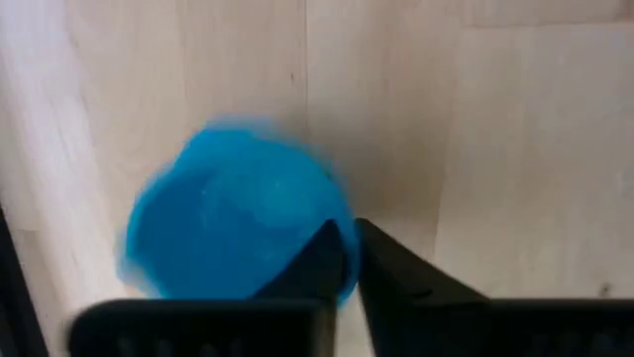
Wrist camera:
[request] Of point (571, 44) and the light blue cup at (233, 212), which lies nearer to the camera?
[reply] point (571, 44)
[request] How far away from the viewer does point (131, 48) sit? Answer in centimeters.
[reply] 12.0 cm
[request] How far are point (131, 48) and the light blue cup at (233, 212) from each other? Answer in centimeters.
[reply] 7.3 cm
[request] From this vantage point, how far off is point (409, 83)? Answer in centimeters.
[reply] 10.3 cm
